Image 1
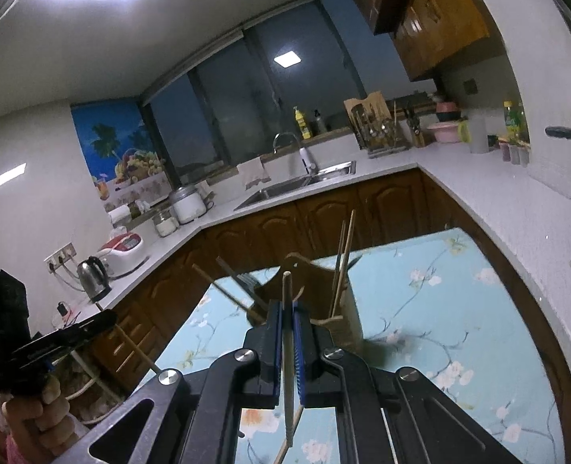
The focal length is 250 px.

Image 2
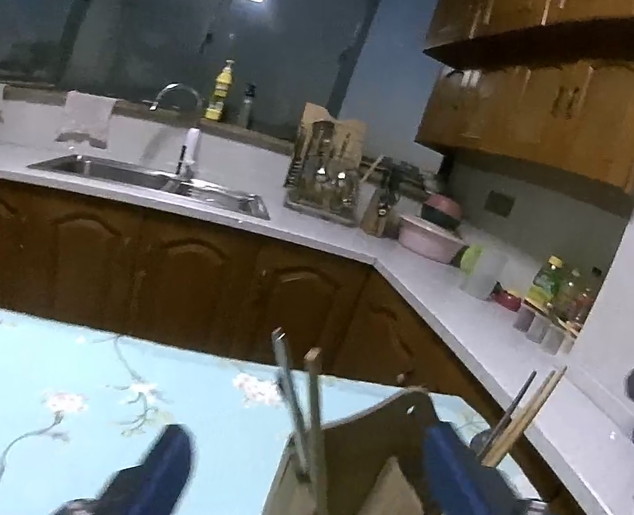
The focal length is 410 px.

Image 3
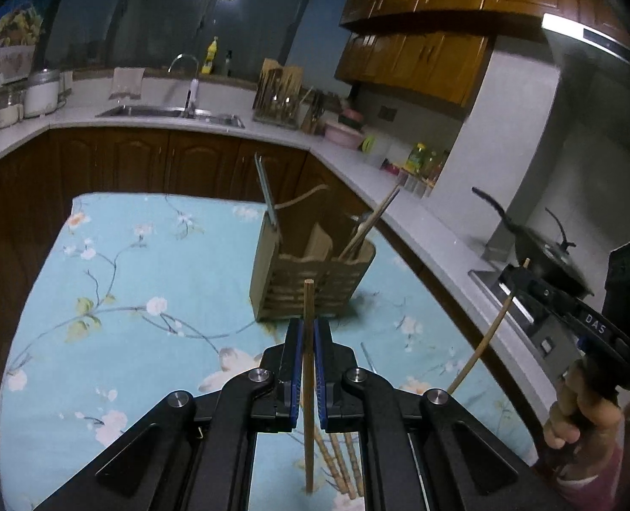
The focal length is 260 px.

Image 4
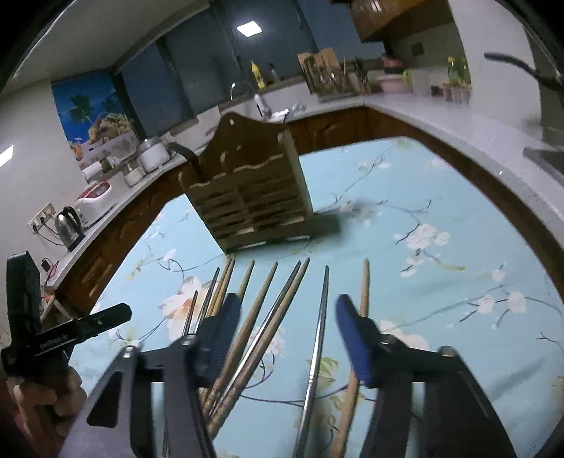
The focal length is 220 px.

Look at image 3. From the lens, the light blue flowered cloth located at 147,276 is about 0.34 m away.
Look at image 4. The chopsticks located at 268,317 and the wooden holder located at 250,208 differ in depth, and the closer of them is the chopsticks.
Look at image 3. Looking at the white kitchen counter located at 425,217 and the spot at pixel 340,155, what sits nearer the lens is the white kitchen counter located at 425,217.
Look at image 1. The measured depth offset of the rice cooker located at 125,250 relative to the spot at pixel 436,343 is 0.88 m.
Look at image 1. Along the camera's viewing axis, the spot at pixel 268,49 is 1.67 m out.
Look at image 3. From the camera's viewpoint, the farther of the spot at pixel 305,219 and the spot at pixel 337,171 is the spot at pixel 337,171.
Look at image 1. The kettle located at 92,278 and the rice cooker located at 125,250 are 0.26 m apart.
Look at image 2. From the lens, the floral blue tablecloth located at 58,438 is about 0.30 m away.
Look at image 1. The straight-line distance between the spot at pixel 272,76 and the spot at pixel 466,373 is 2.17 m.
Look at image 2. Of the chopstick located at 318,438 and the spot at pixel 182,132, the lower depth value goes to the chopstick located at 318,438.
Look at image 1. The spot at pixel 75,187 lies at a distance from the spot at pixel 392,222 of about 2.11 m.
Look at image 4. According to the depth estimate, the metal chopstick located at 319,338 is 0.18 m from the camera.
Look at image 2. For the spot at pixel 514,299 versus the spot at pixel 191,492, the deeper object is the spot at pixel 514,299.
